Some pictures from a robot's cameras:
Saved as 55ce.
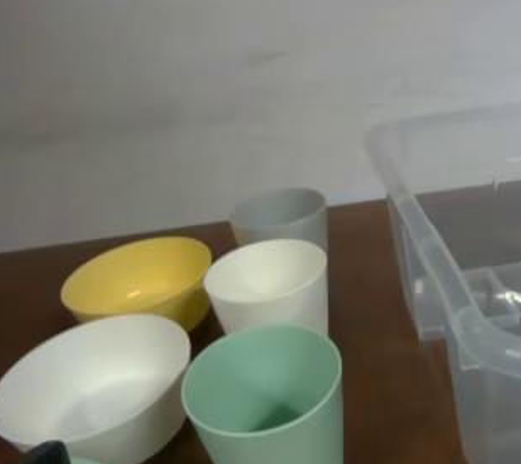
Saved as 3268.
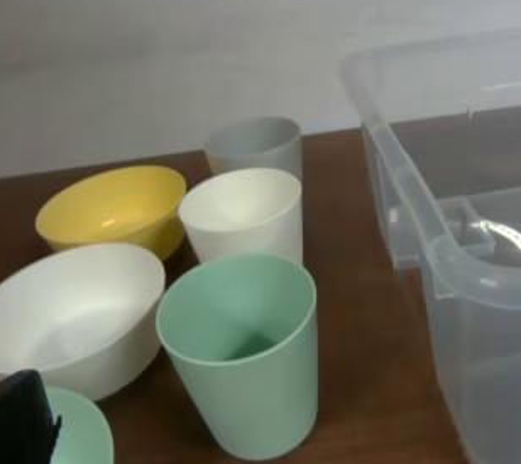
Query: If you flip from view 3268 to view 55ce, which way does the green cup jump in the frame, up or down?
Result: down
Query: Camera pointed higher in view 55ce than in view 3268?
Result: yes
